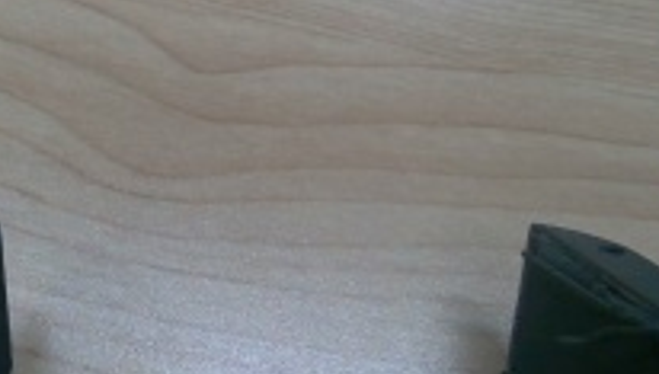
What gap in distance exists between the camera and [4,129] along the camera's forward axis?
0.117 metres

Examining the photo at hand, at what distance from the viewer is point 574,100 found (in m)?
0.140

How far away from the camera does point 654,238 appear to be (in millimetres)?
127

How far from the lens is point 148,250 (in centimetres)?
10.9

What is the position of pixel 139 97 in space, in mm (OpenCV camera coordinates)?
(-35, -17, 125)

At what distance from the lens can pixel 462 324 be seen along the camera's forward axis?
11.2 centimetres

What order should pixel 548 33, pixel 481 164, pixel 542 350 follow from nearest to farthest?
pixel 542 350
pixel 481 164
pixel 548 33

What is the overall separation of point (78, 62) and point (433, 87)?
67 millimetres

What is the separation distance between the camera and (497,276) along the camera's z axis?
118 mm

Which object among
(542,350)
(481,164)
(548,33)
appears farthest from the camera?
(548,33)

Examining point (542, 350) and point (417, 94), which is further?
point (417, 94)

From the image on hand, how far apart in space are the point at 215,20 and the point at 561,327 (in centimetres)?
8.8

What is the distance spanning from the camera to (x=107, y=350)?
0.099m

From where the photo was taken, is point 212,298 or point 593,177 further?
point 593,177

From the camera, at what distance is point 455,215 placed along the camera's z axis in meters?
0.123

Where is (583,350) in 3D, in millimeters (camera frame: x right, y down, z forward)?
(27, 18, 81)

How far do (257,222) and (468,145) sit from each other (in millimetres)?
42

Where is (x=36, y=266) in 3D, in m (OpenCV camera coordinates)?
(-0.047, 0.013, 0.104)

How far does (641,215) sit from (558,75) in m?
0.032

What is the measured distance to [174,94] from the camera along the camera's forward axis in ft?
0.418

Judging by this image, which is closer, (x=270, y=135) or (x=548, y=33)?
(x=270, y=135)

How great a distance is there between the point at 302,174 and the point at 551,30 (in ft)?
0.204
